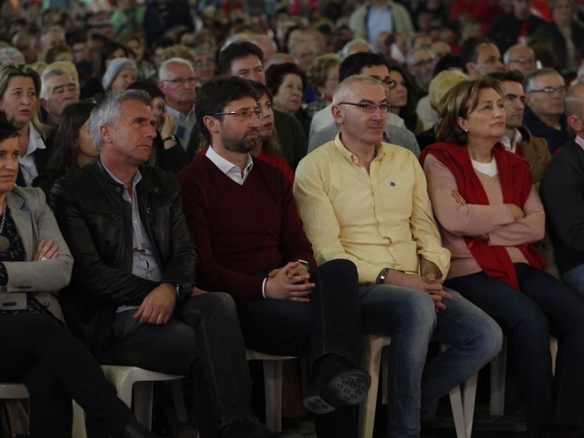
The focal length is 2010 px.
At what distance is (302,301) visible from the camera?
820 centimetres

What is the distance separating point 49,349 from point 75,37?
14.3m

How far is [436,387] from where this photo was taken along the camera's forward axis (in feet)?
27.1

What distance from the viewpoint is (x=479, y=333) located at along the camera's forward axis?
8246 mm

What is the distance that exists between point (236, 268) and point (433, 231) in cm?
110

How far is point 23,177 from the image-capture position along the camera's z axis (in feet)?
31.8

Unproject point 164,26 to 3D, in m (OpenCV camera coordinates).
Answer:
(-1.63, -2.46, 25.77)

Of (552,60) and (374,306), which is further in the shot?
(552,60)

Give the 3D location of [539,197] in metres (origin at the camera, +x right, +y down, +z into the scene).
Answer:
(1.18, -0.10, 9.61)

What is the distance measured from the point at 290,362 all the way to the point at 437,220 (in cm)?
111

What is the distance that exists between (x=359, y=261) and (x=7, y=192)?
1781 millimetres

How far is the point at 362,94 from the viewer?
917 centimetres

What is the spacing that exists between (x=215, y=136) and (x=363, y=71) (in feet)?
9.39

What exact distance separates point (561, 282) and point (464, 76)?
319 centimetres

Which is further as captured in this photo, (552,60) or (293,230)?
(552,60)

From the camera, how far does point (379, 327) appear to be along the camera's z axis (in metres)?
8.24

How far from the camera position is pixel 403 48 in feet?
76.7

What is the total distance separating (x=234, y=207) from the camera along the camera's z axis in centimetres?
857

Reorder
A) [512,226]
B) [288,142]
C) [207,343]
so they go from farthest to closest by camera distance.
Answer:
[288,142], [512,226], [207,343]

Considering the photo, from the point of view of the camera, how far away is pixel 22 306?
7453 millimetres

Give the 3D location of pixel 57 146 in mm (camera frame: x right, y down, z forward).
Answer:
(-1062, -330, 9120)

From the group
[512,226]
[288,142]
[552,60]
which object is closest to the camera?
[512,226]
